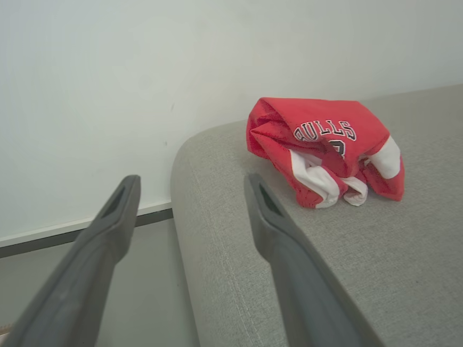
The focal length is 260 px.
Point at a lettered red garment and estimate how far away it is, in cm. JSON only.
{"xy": [323, 138], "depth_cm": 26.8}
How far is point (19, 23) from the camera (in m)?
0.483
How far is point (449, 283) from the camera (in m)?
0.218
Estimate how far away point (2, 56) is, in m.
0.501
